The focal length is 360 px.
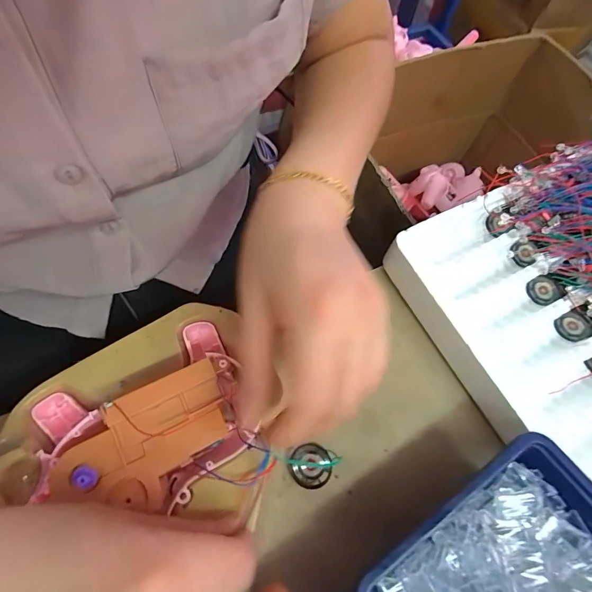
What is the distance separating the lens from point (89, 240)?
0.821ft

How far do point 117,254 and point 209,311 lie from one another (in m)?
0.078

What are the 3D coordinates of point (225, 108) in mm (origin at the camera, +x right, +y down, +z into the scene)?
(-40, -106, 206)

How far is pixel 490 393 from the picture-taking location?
0.243 meters

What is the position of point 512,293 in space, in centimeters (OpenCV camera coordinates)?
(18.9, -0.2, 31.7)

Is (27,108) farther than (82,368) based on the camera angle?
No

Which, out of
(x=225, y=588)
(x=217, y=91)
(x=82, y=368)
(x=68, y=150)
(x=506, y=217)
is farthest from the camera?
(x=506, y=217)

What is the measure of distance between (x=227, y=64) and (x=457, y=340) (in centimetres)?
22.0

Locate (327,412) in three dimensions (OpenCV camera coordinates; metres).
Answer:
(0.013, 0.048, 0.149)

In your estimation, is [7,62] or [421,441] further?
[421,441]

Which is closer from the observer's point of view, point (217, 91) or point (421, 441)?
point (217, 91)

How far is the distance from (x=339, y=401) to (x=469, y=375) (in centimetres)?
14.9

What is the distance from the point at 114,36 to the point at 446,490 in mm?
314

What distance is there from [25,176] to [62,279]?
0.100 meters

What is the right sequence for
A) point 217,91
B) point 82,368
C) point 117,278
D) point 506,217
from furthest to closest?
1. point 506,217
2. point 117,278
3. point 82,368
4. point 217,91

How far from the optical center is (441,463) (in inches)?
10.07

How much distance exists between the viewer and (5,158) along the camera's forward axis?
16.2cm

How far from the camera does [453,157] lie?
86.1cm

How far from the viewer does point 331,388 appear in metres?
0.149

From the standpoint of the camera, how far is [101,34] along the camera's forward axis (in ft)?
0.478

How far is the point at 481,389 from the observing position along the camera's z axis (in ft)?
0.829

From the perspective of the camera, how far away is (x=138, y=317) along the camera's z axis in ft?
1.022

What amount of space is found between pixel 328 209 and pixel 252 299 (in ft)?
0.220
